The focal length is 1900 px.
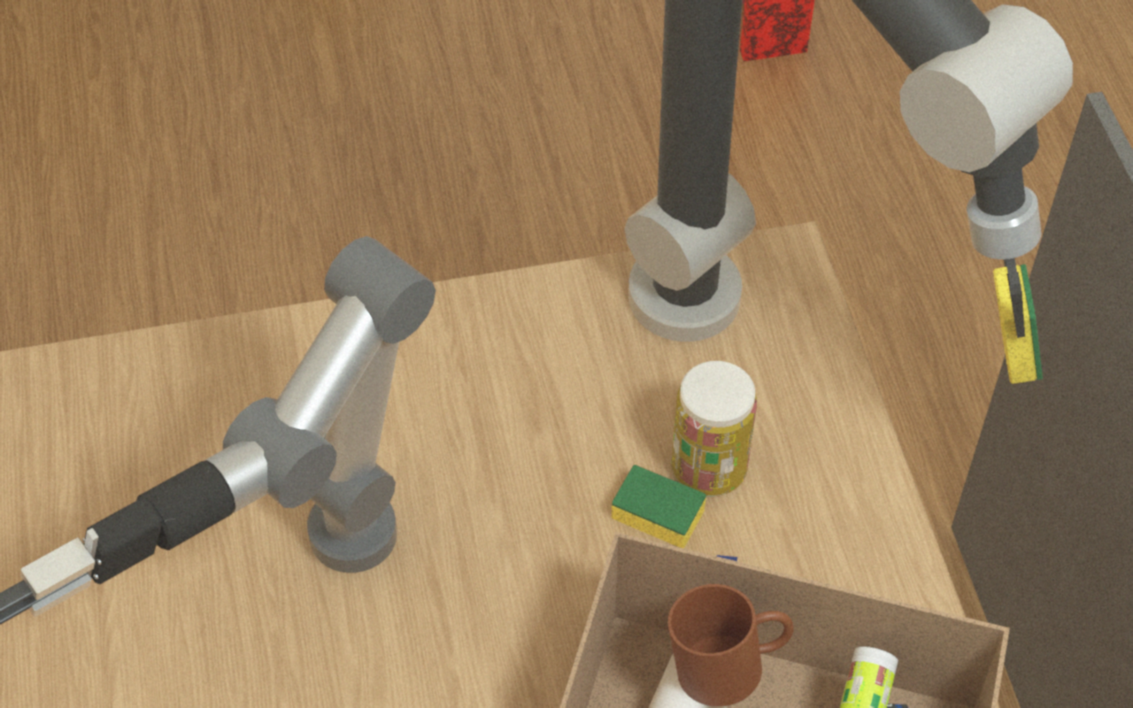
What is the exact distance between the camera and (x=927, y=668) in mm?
1957

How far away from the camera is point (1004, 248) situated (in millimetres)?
1772

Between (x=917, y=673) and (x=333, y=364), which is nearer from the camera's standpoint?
(x=333, y=364)

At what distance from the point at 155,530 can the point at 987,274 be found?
2.111 metres

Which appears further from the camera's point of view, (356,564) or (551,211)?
(551,211)

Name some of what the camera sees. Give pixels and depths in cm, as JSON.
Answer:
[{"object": "jar", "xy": [713, 427], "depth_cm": 204.3}]

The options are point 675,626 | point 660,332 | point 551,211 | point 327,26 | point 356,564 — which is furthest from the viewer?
point 327,26

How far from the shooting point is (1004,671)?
9.786 feet

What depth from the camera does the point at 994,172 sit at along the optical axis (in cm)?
170.0

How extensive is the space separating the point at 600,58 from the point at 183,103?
2.713 ft

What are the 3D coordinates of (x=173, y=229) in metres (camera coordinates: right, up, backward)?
(-0.730, 0.231, -3.524)

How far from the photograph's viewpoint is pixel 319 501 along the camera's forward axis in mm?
2011

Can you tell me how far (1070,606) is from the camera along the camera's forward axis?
2665mm

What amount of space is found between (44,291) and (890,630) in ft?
6.617

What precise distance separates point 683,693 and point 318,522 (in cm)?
45.7

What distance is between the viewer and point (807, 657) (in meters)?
2.009

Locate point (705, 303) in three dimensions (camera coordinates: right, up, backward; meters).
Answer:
(0.167, 0.060, -2.274)

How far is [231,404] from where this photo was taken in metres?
2.227
